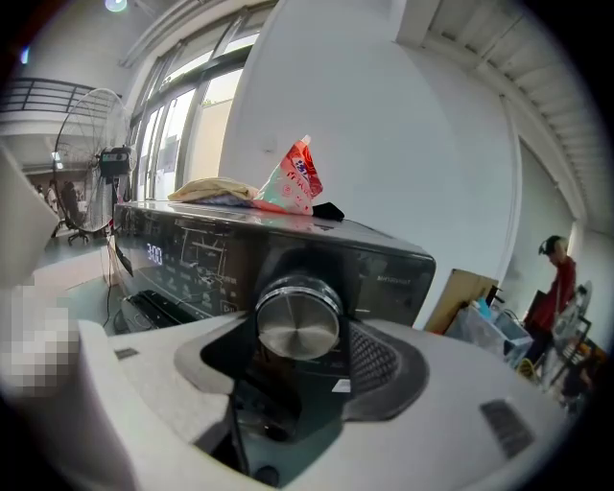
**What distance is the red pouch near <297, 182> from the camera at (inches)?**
13.7

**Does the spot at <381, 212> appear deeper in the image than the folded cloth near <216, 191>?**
Yep

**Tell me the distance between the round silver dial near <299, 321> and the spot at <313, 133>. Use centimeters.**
98.4

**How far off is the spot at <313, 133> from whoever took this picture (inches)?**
29.5

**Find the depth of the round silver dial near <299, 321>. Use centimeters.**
8.4

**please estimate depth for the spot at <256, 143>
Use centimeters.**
82.9

